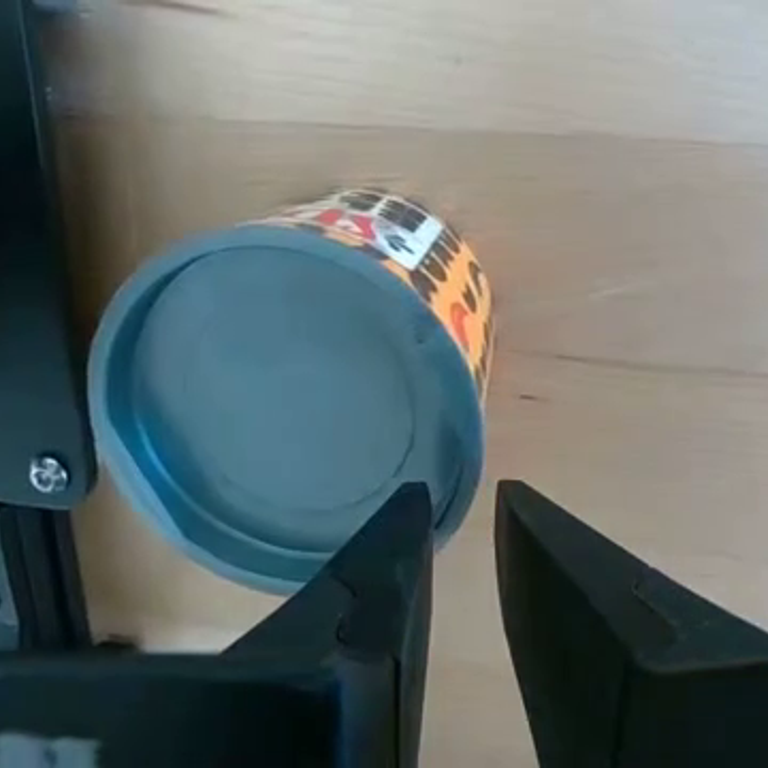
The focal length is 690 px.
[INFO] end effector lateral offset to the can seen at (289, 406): left by 3 centimeters
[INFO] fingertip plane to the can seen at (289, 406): 1 centimeter
